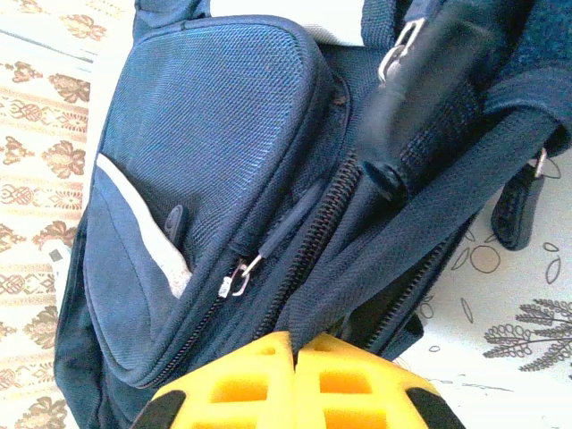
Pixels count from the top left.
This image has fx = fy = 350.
### Does the camera see pixel column 181, row 36 at a greater distance than pixel column 161, row 362? Yes or no?
yes

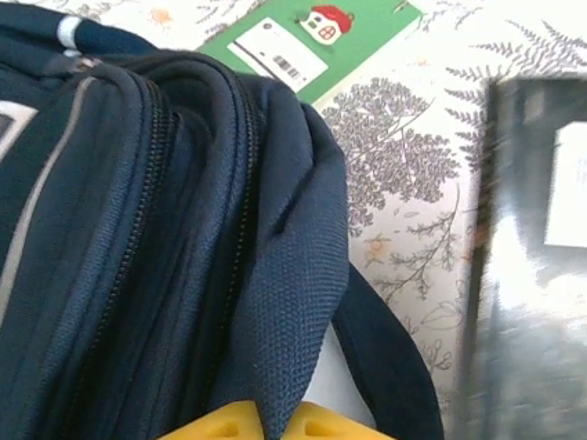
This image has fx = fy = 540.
### Does the camera see pixel column 355, row 88 at a greater distance than pixel column 83, row 43? Yes or no?
yes

